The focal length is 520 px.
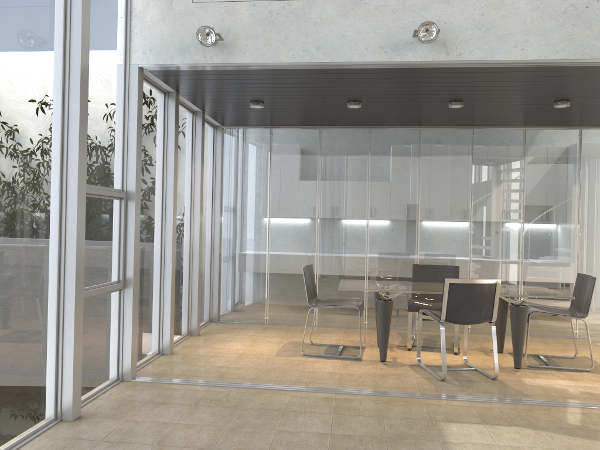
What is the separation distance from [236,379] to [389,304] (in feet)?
5.53

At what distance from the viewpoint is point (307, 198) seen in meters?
7.05

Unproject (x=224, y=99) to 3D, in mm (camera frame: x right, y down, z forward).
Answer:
(-818, -1349, 5602)

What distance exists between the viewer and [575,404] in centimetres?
408

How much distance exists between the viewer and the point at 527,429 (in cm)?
357

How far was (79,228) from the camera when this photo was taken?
356 centimetres

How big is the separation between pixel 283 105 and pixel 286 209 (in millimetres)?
1692

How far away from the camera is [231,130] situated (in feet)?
23.5

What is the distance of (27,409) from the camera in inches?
127

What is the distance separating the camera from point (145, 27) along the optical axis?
4414mm

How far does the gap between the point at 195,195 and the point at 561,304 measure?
4810mm

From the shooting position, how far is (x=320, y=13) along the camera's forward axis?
4.25 meters

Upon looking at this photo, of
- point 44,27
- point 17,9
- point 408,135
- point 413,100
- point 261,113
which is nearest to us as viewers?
point 17,9

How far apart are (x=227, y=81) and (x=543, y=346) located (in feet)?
15.3

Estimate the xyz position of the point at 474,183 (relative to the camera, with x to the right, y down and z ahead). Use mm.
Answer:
(2275, -545, 6759)

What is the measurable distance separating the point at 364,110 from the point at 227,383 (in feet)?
11.0

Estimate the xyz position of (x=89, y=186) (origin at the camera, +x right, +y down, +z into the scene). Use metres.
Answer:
(-1.57, -0.29, 3.89)

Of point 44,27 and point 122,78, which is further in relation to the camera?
point 122,78

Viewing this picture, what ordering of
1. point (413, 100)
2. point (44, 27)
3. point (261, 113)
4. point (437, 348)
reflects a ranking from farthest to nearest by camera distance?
point (261, 113), point (437, 348), point (413, 100), point (44, 27)

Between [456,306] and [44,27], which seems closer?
[44,27]

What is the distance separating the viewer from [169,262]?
210 inches

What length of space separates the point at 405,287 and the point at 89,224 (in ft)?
10.3

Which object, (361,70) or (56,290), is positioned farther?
(361,70)
